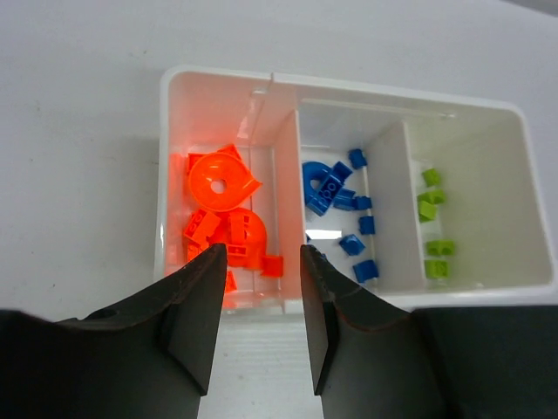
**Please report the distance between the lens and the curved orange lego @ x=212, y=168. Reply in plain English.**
Seen from the camera, the curved orange lego @ x=212, y=168 lies at a depth of 26.4 cm.

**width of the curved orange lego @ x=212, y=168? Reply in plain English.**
The curved orange lego @ x=212, y=168 is roughly 4.7 cm across.

